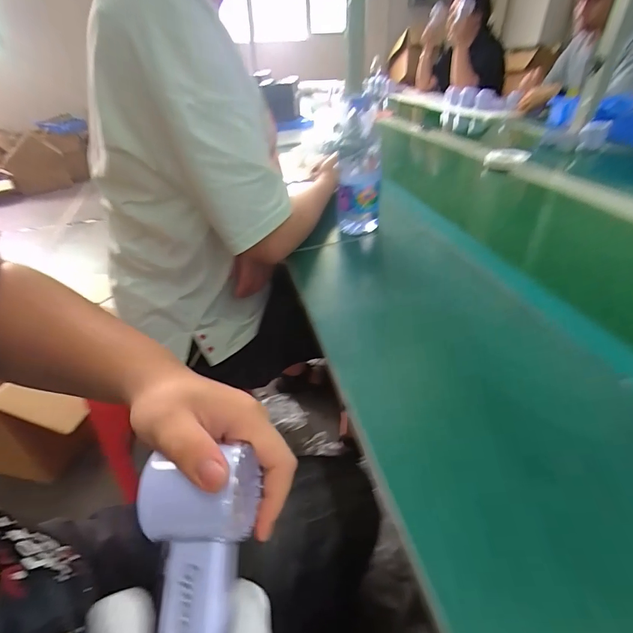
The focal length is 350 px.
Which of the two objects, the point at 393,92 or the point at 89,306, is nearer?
the point at 89,306

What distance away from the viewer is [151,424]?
0.221 meters

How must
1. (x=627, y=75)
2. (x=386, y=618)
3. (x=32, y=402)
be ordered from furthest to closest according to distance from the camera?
1. (x=627, y=75)
2. (x=32, y=402)
3. (x=386, y=618)

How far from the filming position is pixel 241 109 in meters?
0.430

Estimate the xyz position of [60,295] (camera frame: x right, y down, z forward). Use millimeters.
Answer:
(-237, -20, 328)

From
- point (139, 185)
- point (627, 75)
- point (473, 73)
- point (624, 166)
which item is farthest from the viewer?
point (473, 73)

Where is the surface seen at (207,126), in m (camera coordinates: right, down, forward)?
(-0.123, -0.215, 0.401)

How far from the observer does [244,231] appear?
45.7 cm

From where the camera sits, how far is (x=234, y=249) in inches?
18.20

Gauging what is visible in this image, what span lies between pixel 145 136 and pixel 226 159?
0.119 meters

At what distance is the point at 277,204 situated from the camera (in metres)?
0.475

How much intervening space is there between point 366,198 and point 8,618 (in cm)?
57.7

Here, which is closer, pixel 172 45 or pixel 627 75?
pixel 172 45

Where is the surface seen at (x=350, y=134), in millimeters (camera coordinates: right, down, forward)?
(52, -281, 548)

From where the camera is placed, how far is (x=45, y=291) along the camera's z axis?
32.5cm

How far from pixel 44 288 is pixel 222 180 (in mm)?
219

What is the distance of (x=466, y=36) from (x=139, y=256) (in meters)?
2.284

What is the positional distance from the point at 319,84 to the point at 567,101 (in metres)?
1.507

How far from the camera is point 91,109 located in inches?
17.35

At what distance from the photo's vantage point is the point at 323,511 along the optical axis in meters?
0.429

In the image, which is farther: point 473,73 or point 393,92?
point 393,92

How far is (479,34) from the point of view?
1978 millimetres

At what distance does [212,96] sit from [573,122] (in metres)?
1.138
